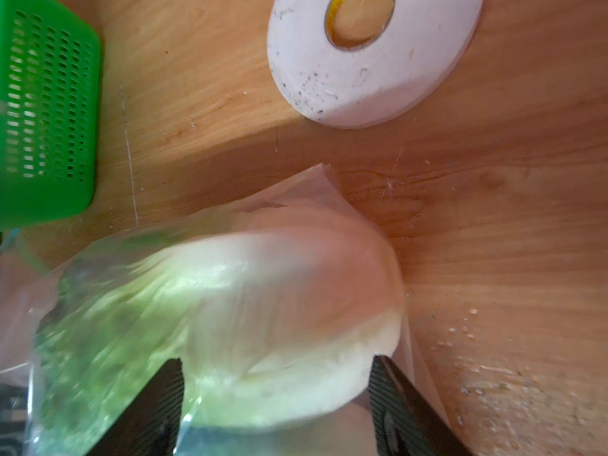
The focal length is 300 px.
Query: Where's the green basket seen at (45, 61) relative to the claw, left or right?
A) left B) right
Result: A) left
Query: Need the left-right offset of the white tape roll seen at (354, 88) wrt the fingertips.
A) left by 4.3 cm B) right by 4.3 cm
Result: B) right by 4.3 cm
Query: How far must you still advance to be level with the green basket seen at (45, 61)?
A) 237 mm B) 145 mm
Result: A) 237 mm
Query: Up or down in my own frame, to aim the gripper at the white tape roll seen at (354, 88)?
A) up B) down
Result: A) up
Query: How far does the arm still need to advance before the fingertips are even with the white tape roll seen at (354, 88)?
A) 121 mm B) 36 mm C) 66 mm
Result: A) 121 mm
